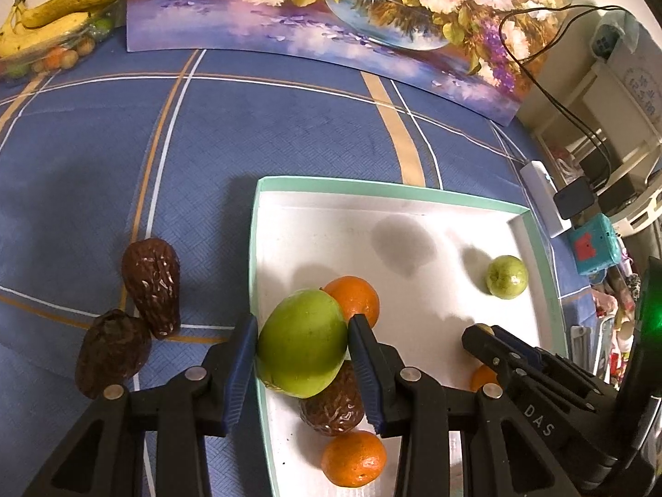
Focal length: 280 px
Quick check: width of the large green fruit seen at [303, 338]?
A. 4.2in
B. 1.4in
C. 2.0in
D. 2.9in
B
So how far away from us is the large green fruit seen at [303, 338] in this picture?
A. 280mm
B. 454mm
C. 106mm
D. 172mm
C
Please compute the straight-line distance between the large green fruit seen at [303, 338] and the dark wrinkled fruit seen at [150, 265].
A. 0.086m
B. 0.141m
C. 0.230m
A
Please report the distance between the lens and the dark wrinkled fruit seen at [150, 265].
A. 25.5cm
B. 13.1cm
B
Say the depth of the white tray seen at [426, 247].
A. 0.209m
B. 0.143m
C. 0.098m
A
